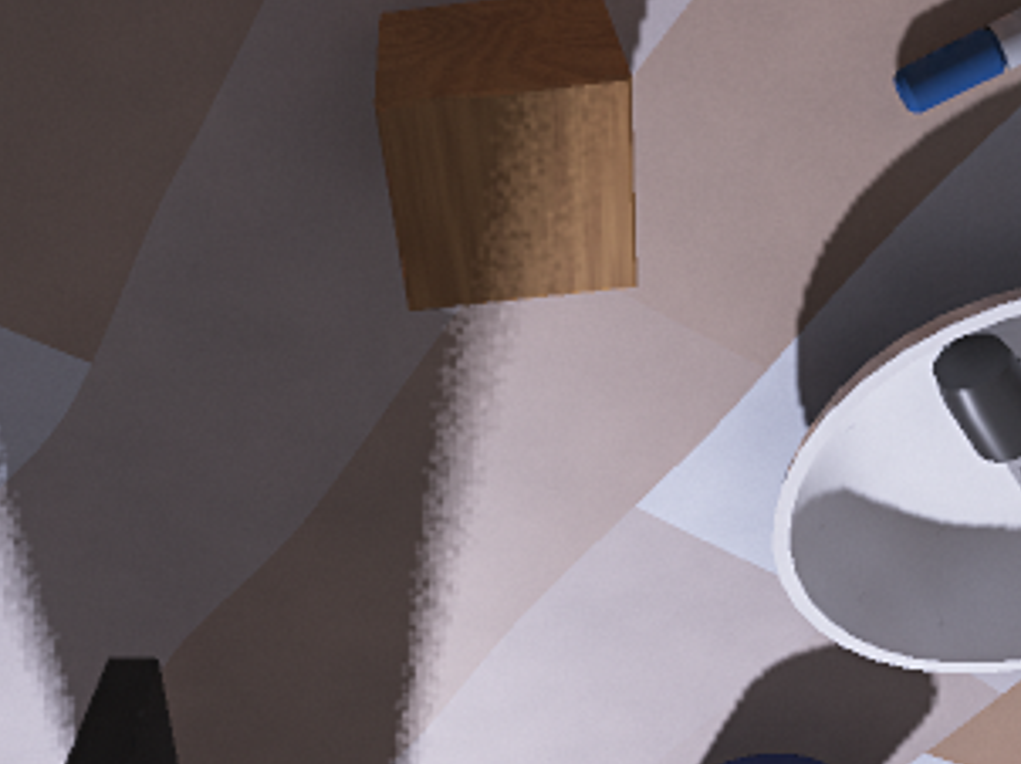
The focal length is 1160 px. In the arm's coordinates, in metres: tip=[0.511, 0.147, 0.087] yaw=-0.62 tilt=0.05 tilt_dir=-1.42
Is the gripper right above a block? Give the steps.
Block: pixel (508, 147)
Where the gripper would land: (532, 214)
Error right in the picture ≈ -0.007 m
Error up in the picture ≈ 0.029 m
Picture right, in the arm's axes = (cos(yaw), sin(yaw)) = (cos(-0.62), sin(-0.62)) = (0.814, -0.581)
Picture up, in the arm's axes = (-sin(yaw), cos(yaw)) = (0.581, 0.814)
Move = error right × picture right + error up × picture up = -0.007 × (0.814, -0.581) + 0.029 × (0.581, 0.814) = (0.011, 0.028) m
Goal = tip + move = (0.511, 0.147) + (0.011, 0.028) = (0.522, 0.175) m
Length of the move = √(0.011² + 0.028²) = 0.030 m
Lined up (within 0.02 m)? 0.030 ≥ 0.02, so no
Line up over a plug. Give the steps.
Plug: pixel (999, 407)
Where the gripper would land: (532, 214)
Error right in the picture ≈ 0.079 m
Error up in the picture ≈ -0.027 m
Picture right, in the arm's axes = (cos(yaw), sin(yaw)) = (cos(-0.62), sin(-0.62)) = (0.814, -0.581)
Picture up, in the arm's axes = (-sin(yaw), cos(yaw)) = (0.581, 0.814)
Move = error right × picture right + error up × picture up = 0.079 × (0.814, -0.581) + (-0.027) × (0.581, 0.814) = (0.049, -0.068) m
Goal = tip + move = (0.511, 0.147) + (0.049, -0.068) = (0.560, 0.079) m
Length of the move = √(0.049² + (-0.068)²) = 0.084 m
Lined up before the move (within 0.02 m)? 0.084 ≥ 0.02, so no
